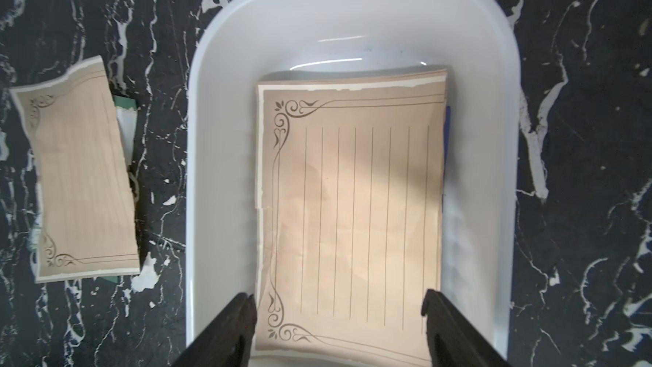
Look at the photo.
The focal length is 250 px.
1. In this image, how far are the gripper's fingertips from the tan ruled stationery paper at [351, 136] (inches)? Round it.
4
